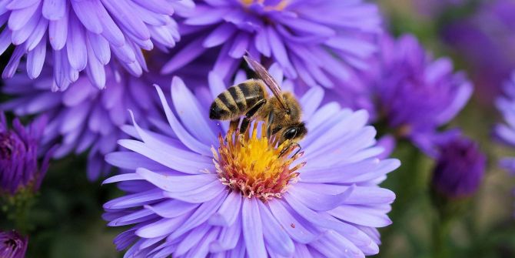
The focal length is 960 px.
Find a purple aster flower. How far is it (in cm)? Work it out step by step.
Pixel: (416, 90)
Endpoints: (383, 36), (439, 136)
Apparent span = √((439 − 383)² + (136 − 36)²) = 115 px
Physical span ≈ 2.0 cm
Distance = focal length × physical span / apparent span = 960 × 2.0 / 115 = 16.7 cm
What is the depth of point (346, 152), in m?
0.132
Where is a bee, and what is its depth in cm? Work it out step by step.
Pixel: (260, 106)
Endpoints: (223, 92), (305, 125)
Apparent span = √((305 − 223)² + (125 − 92)²) = 88 px
Physical span ≈ 1.2 cm
Distance = focal length × physical span / apparent span = 960 × 1.2 / 88 = 13.1 cm
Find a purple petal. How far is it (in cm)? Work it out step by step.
Pixel: (177, 181)
Endpoints: (136, 172), (216, 181)
Apparent span = √((216 − 136)² + (181 − 172)²) = 81 px
Physical span ≈ 1.0 cm
Distance = focal length × physical span / apparent span = 960 × 1.0 / 81 = 11.9 cm
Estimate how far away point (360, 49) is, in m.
0.146
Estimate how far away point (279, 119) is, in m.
0.133
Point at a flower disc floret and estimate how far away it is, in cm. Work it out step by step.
Pixel: (255, 164)
Endpoints: (212, 149), (295, 177)
Apparent span = √((295 − 212)² + (177 − 149)²) = 88 px
Physical span ≈ 1.2 cm
Distance = focal length × physical span / apparent span = 960 × 1.2 / 88 = 13.1 cm
